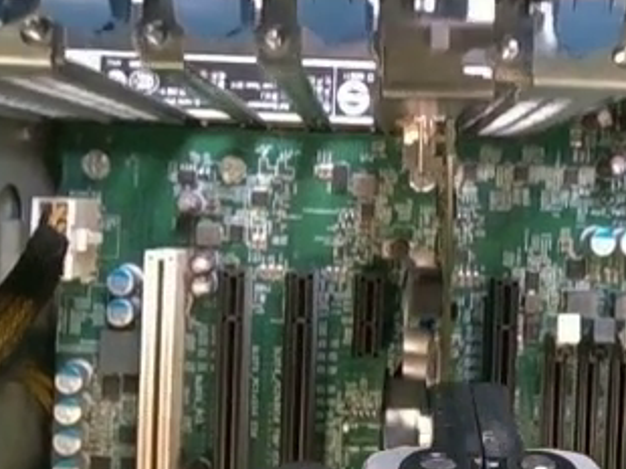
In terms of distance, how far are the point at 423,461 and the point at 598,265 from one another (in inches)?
5.75

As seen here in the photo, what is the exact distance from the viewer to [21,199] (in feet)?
0.81

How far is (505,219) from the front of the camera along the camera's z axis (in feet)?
0.80

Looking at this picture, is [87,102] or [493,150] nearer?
[87,102]

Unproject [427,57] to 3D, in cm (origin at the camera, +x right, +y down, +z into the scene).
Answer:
(2.0, -3.1, 13.6)

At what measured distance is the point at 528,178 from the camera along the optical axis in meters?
0.24

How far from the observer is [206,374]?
251 mm

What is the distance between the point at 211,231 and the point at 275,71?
11.1 cm

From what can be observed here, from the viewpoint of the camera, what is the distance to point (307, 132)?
249 mm

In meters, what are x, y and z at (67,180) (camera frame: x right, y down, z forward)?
(-0.075, -0.017, 0.254)

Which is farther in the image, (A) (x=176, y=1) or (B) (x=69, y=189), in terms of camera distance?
(B) (x=69, y=189)

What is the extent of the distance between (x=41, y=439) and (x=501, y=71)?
0.635 ft

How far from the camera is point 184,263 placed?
0.807 ft

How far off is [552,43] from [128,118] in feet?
0.47

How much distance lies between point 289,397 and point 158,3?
142 mm

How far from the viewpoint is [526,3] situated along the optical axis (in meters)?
0.13

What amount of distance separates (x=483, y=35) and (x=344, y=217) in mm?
119

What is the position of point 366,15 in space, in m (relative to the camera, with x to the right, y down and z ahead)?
(0.009, -0.036, 0.128)

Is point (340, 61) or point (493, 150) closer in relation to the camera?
point (340, 61)

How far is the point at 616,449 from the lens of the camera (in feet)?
0.79

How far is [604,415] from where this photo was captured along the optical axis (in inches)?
9.51

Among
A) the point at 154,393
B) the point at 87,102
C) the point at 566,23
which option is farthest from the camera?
the point at 154,393

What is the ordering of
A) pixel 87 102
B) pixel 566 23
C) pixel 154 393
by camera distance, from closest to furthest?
pixel 566 23 → pixel 87 102 → pixel 154 393
